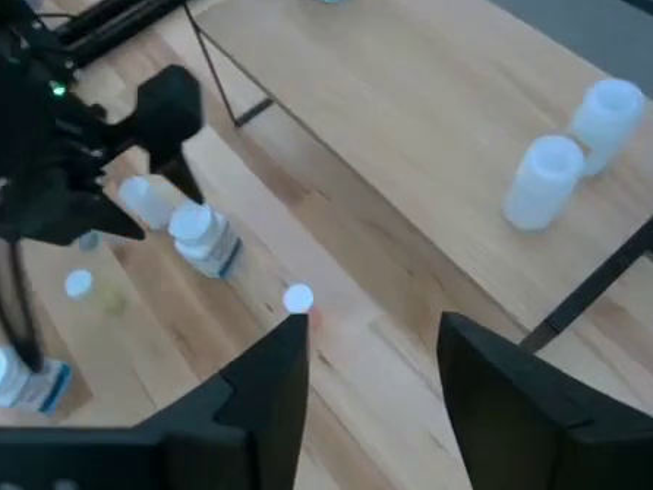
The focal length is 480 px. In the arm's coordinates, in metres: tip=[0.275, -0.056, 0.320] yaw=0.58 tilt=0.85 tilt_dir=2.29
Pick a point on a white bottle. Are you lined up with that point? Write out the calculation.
White bottle: at (199, 227)
Spot straight below the gripper: (403, 456)
Offset right in the image ≈ -0.163 m
Offset up in the image ≈ 0.181 m
Image right, in the arm's axes = (cos(yaw), sin(yaw)) = (cos(0.58), sin(0.58)) = (0.836, 0.548)
Image up, in the arm's axes = (-sin(yaw), cos(yaw)) = (-0.548, 0.836)
Move = offset right × image right + offset up × image up = -0.163 × (0.836, 0.548) + 0.181 × (-0.548, 0.836) = (-0.235, 0.062) m
Target = tip + move = (0.275, -0.056) + (-0.235, 0.062) = (0.040, 0.006) m
Distance to move = √((-0.235)² + 0.062²) = 0.243 m
Lined up (within 0.02 m)? 0.243 ≥ 0.02, so no
